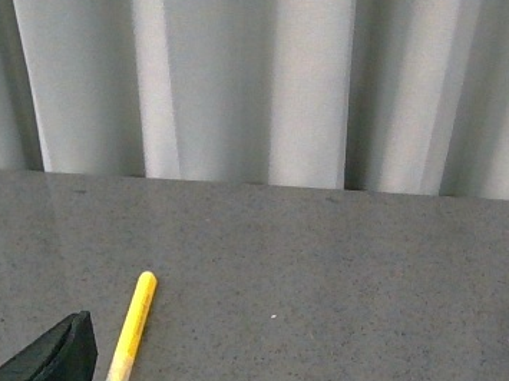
Q1. How far should you strafe to line up with the yellow marker? Answer in a sentence.
A1. In the left-right direction, the yellow marker is displaced from the claw by 11.5 centimetres left.

Q2. Tell me whether the yellow marker is above or below the gripper axis in the wrist view, and how far. Answer in a sentence.
A2. Seen from the wrist camera, the yellow marker sits off the gripper axis vertically, at 22.5 centimetres down.

Q3. how far away is the yellow marker from the camera in this shot
Answer in a sentence.
A3. The yellow marker sits 43.0 centimetres from the camera.

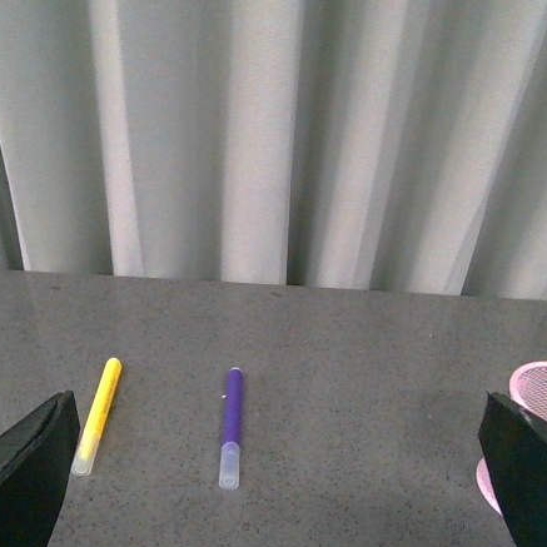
Q4. How far should you strafe to line up with the purple pen at (232, 426)? Answer in a sentence.
A4. In the left-right direction, the purple pen at (232, 426) is displaced from the claw by 0.6 centimetres left.

Q5. Tell me whether the purple pen at (232, 426) is above or below the gripper axis in the wrist view, and how far. Answer in a sentence.
A5. Seen from the wrist camera, the purple pen at (232, 426) sits off the gripper axis vertically, at 23.5 centimetres down.

Q6. how far away is the purple pen at (232, 426) from the camera in this shot
Answer in a sentence.
A6. The purple pen at (232, 426) sits 43.2 centimetres from the camera.

